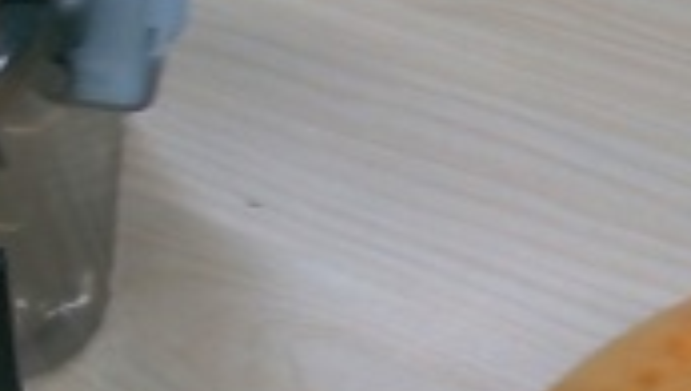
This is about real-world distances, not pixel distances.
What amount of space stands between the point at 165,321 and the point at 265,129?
8.2cm

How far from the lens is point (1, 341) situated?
3.30 inches

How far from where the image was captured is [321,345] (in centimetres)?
25.9

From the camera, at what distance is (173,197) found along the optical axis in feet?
0.96

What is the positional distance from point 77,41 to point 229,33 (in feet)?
0.52

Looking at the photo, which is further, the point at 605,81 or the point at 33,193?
the point at 605,81

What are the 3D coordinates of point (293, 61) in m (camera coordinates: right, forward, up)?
(-0.020, 0.332, 0.051)

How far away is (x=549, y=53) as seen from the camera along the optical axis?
0.33 m

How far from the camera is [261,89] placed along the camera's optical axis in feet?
1.06

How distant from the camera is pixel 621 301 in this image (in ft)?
0.88

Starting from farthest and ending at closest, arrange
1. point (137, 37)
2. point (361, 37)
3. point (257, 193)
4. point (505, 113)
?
point (361, 37), point (505, 113), point (257, 193), point (137, 37)

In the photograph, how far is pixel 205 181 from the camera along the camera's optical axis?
297 millimetres

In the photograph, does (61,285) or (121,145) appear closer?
(61,285)

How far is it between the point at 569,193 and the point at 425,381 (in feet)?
0.28

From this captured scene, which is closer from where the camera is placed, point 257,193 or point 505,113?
point 257,193

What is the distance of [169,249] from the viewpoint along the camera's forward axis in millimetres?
281

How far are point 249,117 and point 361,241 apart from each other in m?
0.07

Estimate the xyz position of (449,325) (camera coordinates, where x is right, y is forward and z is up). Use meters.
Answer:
(0.031, 0.262, -0.039)

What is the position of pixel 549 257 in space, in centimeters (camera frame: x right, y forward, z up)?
(6.4, 27.6, -2.0)

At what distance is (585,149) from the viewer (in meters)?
0.30

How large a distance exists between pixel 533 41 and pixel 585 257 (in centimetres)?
9.8

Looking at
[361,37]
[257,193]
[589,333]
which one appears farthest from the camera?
[361,37]

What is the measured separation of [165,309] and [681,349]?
0.16 metres
